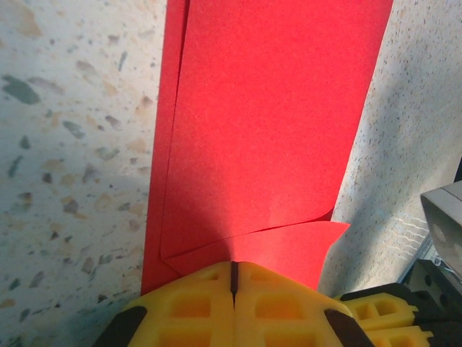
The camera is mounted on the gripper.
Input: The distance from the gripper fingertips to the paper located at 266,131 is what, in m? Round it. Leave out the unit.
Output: 0.05
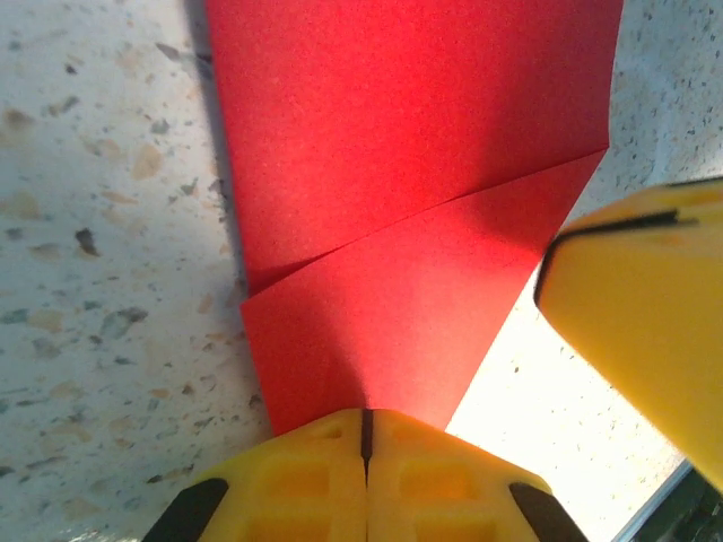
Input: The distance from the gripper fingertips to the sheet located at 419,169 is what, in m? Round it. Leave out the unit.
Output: 0.05
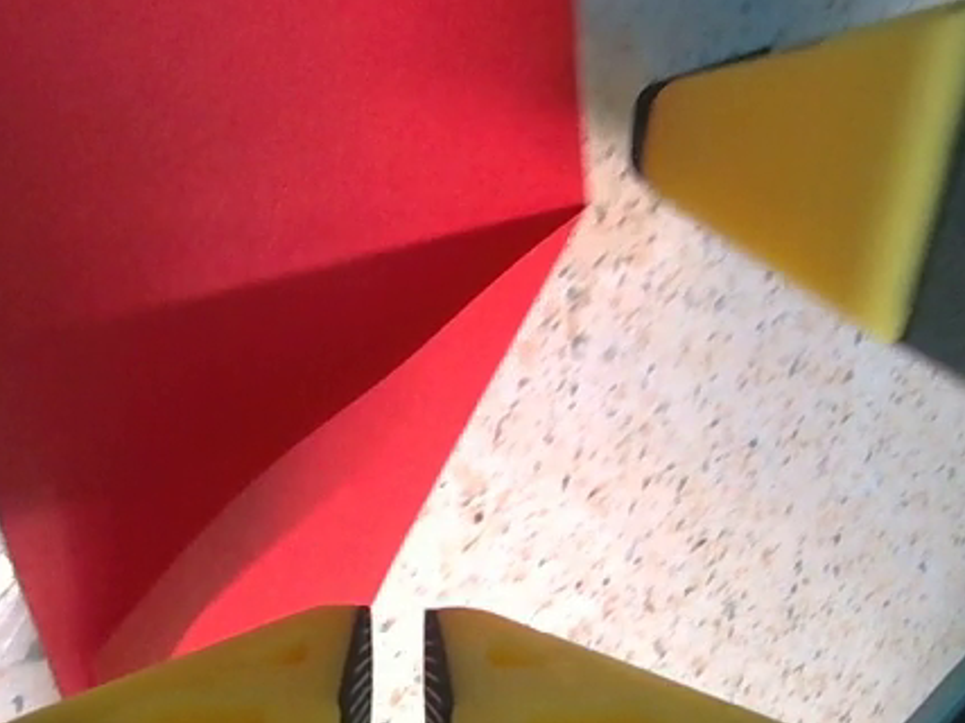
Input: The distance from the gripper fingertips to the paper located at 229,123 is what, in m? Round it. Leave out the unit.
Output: 0.07
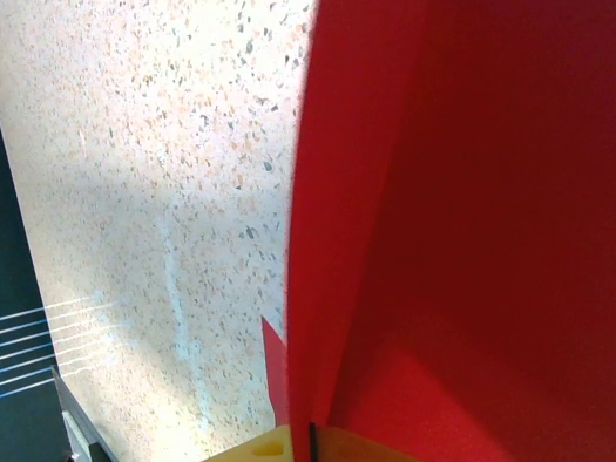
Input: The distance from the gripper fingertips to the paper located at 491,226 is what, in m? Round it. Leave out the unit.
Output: 0.06
